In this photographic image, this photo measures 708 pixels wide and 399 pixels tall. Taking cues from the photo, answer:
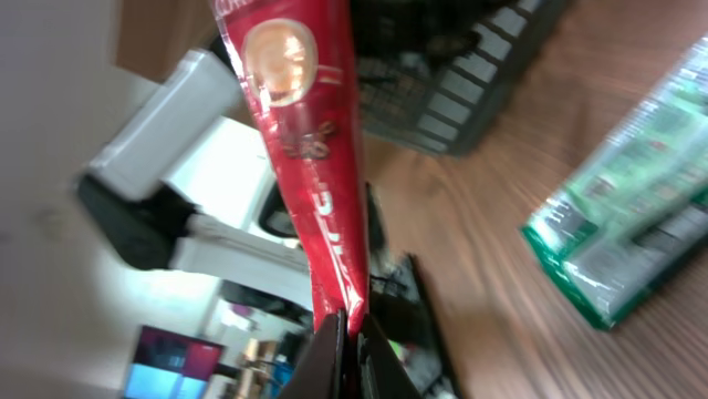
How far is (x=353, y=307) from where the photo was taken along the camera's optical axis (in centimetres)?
8.7

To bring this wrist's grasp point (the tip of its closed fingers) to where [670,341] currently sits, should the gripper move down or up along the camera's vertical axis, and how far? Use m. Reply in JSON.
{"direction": "down", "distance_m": 0.068}

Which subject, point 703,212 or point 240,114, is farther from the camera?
point 240,114

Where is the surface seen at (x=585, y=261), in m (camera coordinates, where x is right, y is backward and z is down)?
(0.215, -0.325, 0.057)

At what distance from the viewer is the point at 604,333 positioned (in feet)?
0.980

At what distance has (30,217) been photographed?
8.008 ft

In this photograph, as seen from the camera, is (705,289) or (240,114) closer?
(705,289)

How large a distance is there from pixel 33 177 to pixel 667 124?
312.5 cm

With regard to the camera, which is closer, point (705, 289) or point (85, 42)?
point (705, 289)

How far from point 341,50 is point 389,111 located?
50.0cm

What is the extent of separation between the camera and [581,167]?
0.384m

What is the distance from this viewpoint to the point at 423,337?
0.491 m

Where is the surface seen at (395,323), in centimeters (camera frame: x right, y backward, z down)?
(6.1, -48.4, 16.8)

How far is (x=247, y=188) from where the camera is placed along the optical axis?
111.34 inches

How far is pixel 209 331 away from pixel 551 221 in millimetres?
3118

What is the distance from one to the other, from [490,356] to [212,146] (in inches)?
103.48

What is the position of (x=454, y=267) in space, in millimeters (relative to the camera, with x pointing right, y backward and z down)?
(153, -530, 102)

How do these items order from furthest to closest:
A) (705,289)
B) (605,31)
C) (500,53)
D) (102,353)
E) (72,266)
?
(102,353) → (72,266) → (500,53) → (605,31) → (705,289)

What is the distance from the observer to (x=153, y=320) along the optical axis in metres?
2.883

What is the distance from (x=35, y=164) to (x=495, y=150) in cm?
288.6

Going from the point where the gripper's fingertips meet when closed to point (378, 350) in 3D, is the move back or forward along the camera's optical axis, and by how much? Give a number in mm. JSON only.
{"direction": "back", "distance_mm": 24}

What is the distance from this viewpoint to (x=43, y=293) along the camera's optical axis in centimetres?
266.5

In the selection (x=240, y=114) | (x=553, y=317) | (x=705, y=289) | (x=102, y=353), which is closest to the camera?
(x=705, y=289)

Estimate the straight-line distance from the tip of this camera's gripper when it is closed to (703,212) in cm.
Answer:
29.7

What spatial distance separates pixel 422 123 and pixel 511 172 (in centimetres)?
15.8

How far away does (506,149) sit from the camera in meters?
0.518

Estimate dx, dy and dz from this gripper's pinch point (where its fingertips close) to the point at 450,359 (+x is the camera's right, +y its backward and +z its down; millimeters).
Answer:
(130, -368, 173)
